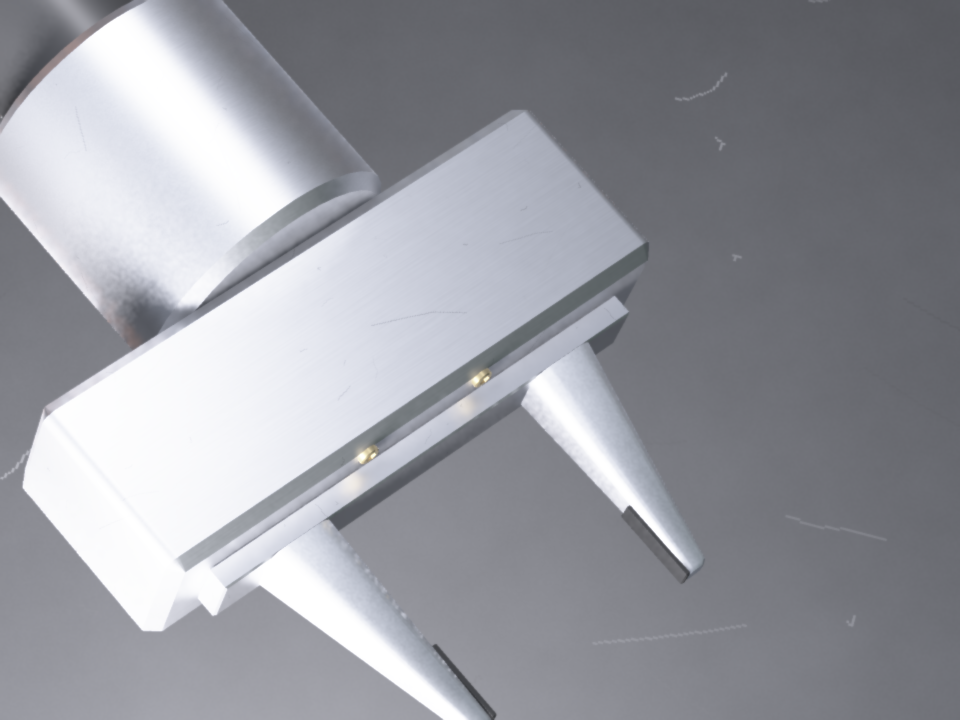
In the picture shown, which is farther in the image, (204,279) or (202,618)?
(202,618)

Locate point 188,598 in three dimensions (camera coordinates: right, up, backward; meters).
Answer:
(-0.063, -0.052, -0.870)

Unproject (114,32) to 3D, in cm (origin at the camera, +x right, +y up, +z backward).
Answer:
(-8.1, 7.3, -89.1)

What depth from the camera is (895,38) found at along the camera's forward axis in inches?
48.40

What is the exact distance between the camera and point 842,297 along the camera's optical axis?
1.19m

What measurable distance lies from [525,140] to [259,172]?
7.2cm

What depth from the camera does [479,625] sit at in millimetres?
1133

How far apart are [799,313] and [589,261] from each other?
28.1 centimetres

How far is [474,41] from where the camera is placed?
122.7cm

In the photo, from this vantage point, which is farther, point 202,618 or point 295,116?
point 202,618

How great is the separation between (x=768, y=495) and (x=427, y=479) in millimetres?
98

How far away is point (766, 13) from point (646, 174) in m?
0.07

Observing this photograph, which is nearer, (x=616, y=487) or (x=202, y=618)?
(x=616, y=487)

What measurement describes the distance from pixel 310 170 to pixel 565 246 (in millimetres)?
64

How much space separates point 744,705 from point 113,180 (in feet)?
1.03

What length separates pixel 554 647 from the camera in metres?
1.13

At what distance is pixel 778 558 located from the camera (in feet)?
3.75

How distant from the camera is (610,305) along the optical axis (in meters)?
0.92

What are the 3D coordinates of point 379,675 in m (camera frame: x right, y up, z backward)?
(-0.028, -0.088, -1.125)

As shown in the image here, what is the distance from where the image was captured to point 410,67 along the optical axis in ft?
4.01

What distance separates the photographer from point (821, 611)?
44.74 inches
